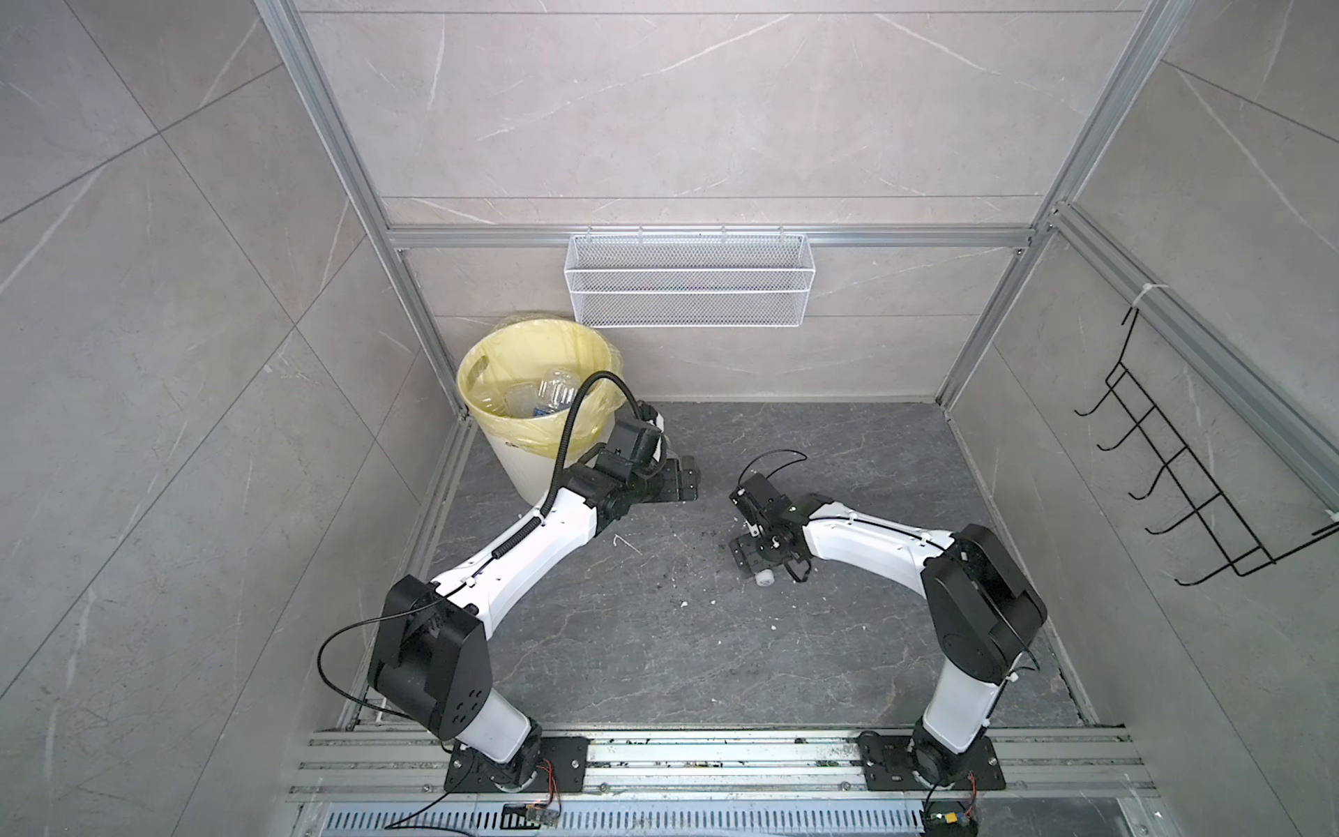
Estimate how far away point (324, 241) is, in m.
0.819
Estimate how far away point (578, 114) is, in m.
0.797
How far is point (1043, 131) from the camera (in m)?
0.820
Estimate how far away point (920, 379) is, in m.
1.236
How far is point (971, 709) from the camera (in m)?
0.573
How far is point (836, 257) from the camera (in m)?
0.995
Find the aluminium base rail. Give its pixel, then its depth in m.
(344, 787), 0.734 m
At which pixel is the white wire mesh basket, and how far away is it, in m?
(641, 267), 0.999 m
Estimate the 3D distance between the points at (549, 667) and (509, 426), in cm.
40.4
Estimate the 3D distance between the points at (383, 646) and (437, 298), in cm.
82.0
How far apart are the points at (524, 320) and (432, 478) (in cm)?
45.9
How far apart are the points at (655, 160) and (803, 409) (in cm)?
63.7
